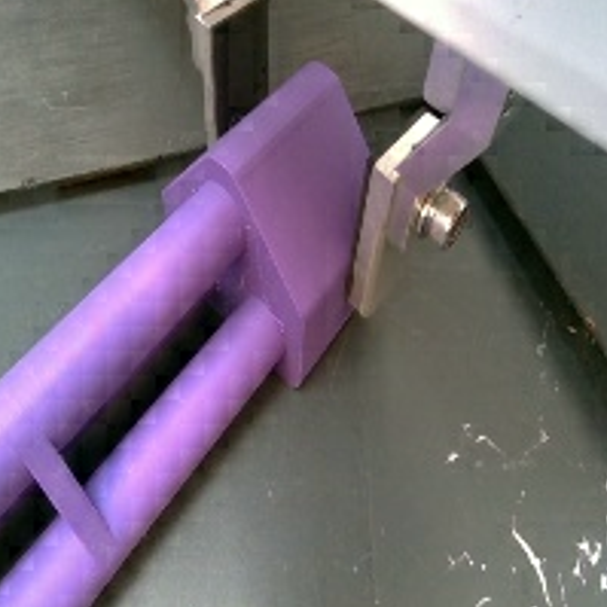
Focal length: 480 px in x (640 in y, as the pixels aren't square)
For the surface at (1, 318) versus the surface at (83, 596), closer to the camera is the surface at (83, 596).
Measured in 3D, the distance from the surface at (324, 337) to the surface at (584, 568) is 3.1 in.
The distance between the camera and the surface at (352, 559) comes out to 4.6 in.
